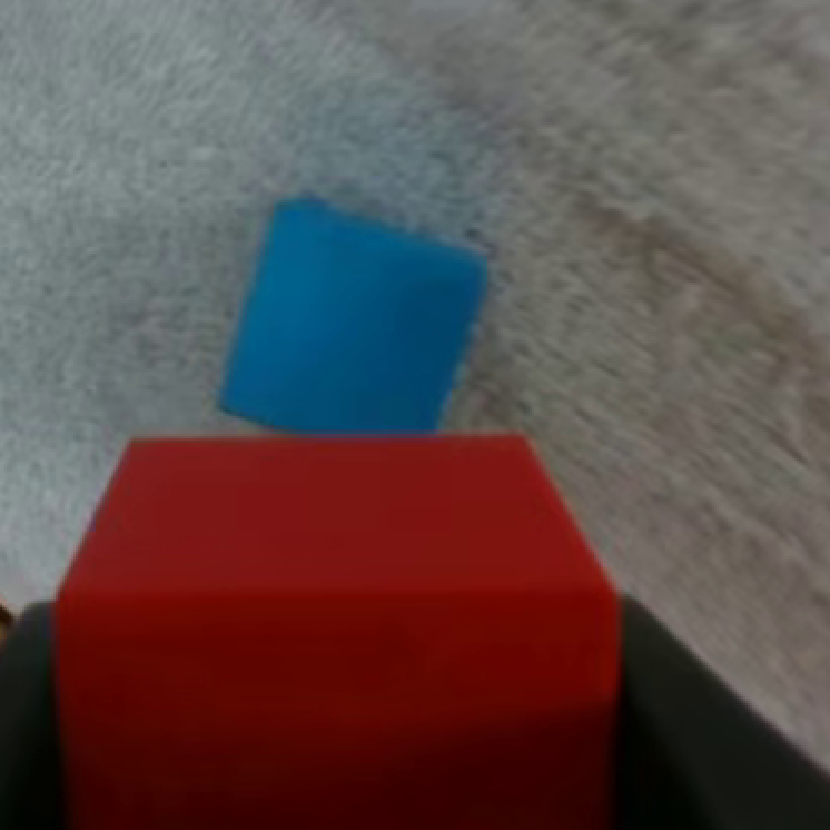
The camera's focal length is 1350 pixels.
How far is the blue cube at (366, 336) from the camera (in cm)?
25.2
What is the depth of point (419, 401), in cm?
25.3
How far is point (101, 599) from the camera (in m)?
0.10
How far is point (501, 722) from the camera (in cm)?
10.2
